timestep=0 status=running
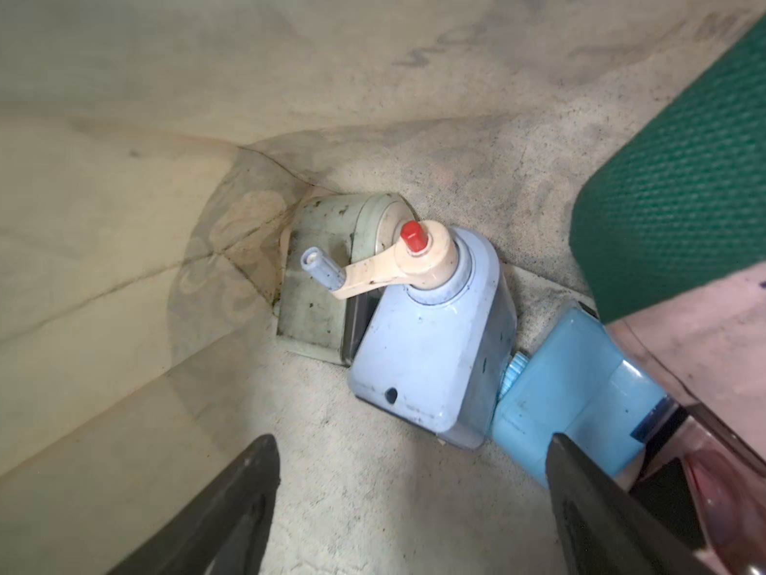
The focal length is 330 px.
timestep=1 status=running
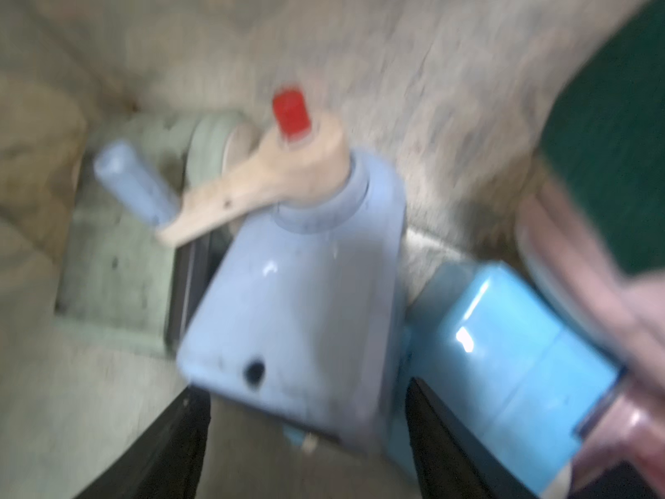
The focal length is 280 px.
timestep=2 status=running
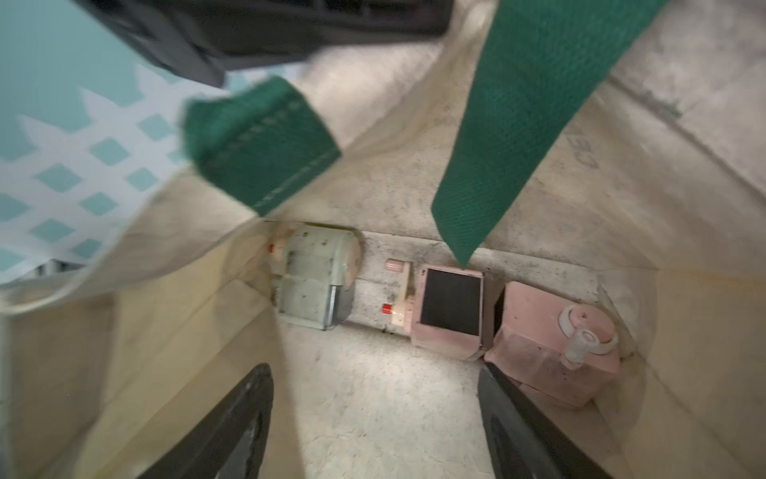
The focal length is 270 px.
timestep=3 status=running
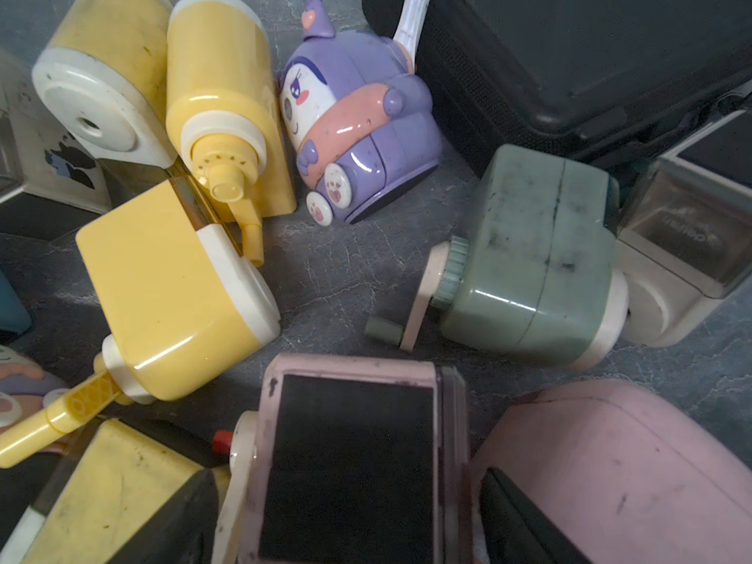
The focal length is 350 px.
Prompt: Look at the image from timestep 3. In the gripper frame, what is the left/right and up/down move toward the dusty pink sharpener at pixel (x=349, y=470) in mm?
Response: left: 1 mm, up: 12 mm

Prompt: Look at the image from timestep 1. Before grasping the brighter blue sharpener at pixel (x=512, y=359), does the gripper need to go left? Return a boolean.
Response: false

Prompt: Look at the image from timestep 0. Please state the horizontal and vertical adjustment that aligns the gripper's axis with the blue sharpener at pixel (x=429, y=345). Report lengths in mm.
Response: right: 5 mm, up: 9 mm

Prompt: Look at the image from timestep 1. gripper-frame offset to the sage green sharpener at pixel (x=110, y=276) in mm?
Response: left: 73 mm, up: 33 mm, forward: 22 mm

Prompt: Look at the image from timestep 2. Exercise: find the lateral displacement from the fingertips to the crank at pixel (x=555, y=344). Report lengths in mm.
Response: right: 126 mm

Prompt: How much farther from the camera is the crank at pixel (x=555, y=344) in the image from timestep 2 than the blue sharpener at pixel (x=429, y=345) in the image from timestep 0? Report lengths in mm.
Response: 64 mm

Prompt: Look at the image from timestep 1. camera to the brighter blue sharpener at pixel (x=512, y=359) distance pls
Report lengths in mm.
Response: 88 mm

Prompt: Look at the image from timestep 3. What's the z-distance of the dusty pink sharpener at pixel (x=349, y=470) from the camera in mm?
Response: 90 mm

